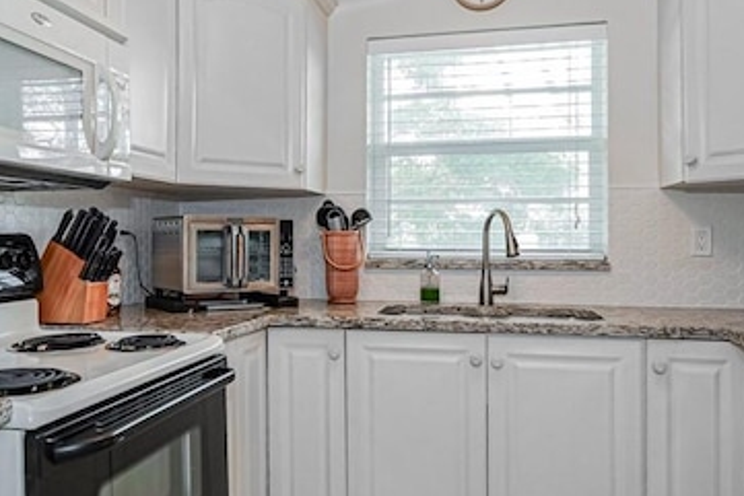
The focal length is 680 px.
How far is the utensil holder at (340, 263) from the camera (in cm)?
271.3
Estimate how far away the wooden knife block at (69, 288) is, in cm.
203.3
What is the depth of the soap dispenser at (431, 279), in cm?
268.6
